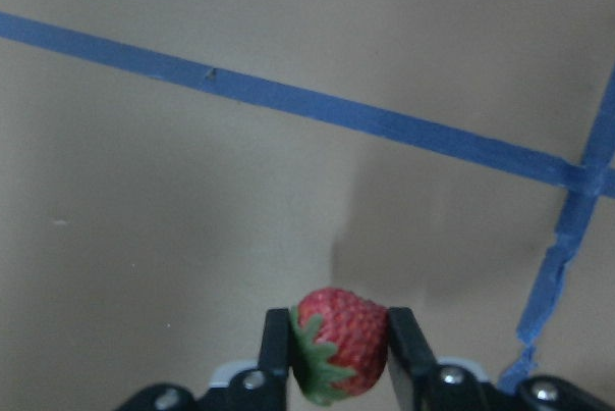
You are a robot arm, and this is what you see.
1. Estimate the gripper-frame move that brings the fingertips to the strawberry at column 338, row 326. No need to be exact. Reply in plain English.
Move 0cm left, 1cm up and 2cm back.
